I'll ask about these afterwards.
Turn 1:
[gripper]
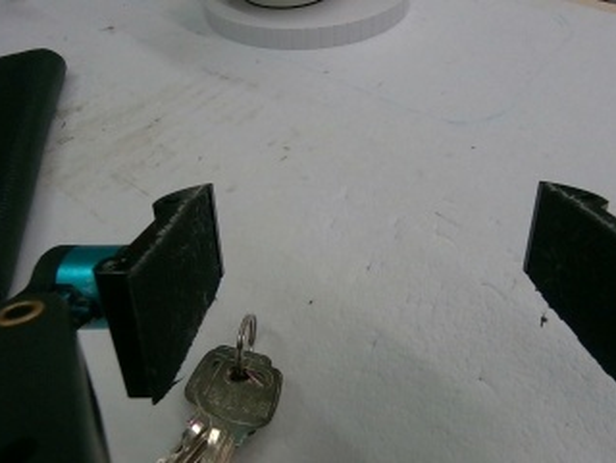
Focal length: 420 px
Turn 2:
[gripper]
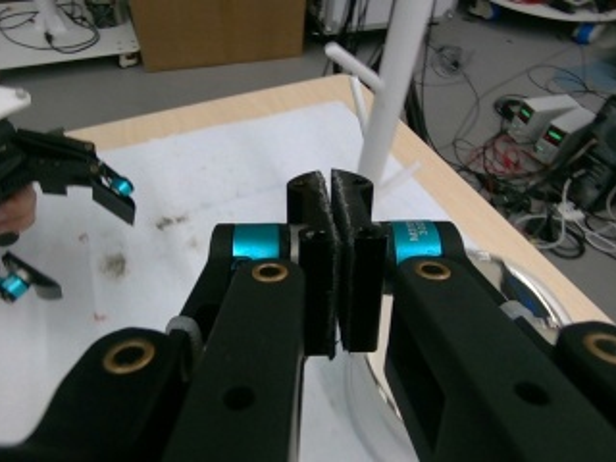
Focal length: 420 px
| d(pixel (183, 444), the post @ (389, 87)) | 25.4 cm |
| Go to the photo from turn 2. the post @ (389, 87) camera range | 26.2 cm |
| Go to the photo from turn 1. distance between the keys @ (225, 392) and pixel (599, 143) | 20.9 cm |
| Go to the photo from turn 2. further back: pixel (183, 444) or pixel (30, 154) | pixel (30, 154) |
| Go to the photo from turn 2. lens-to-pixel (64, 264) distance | 37.8 cm |
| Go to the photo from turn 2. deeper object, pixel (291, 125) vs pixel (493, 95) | pixel (493, 95) |
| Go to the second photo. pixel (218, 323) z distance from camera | 6.1 cm |
